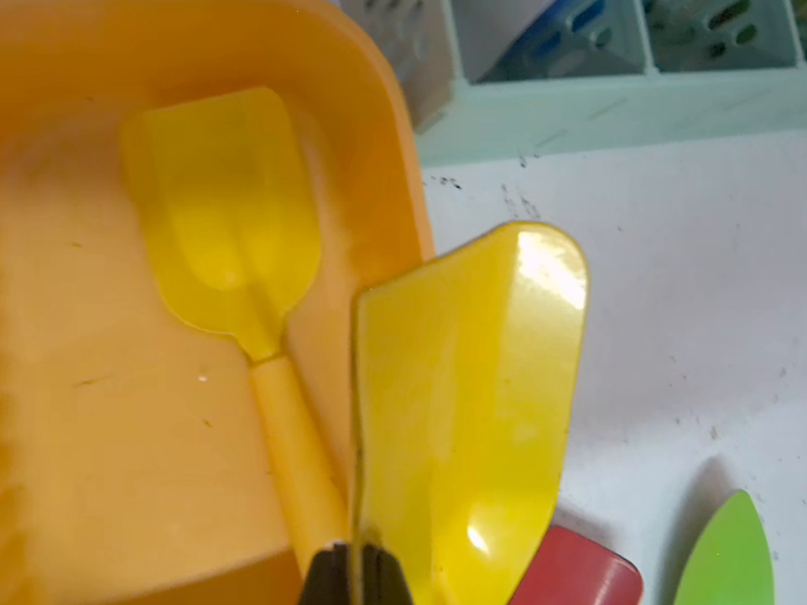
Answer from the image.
The yellow blade at (214, 164) is roughly 2.6 inches across.
